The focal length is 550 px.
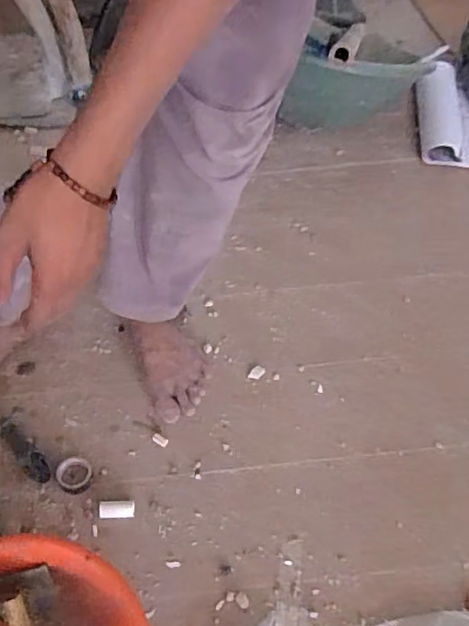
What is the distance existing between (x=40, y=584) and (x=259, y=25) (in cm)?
48.5

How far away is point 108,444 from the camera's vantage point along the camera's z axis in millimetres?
700

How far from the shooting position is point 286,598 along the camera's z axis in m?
0.603

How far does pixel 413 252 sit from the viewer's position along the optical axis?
1.007m

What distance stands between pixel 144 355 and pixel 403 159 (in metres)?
0.700

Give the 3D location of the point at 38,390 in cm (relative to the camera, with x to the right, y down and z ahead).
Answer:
(-28.4, 11.3, 74.4)

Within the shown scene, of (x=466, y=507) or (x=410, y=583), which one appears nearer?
(x=410, y=583)

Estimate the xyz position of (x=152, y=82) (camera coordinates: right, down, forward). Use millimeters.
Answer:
(-55, -139, 360)

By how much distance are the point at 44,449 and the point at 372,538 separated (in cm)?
42.7

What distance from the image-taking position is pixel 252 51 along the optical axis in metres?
0.411

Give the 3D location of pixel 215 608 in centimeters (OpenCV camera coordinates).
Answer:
(-2.2, 33.9, 58.7)

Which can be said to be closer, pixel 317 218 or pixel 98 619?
pixel 98 619

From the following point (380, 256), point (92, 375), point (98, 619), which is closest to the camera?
point (98, 619)

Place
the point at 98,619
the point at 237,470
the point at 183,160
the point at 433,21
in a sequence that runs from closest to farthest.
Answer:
the point at 98,619 < the point at 183,160 < the point at 237,470 < the point at 433,21

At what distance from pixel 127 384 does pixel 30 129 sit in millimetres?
658

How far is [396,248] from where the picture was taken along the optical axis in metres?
1.017

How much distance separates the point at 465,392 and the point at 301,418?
0.780 ft

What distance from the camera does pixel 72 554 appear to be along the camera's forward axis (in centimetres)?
46.1

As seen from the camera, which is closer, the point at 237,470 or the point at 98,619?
the point at 98,619

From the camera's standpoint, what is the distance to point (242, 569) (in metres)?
0.619

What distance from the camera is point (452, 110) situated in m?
1.255

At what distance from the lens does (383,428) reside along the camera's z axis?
2.528ft

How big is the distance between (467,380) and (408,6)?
1082mm
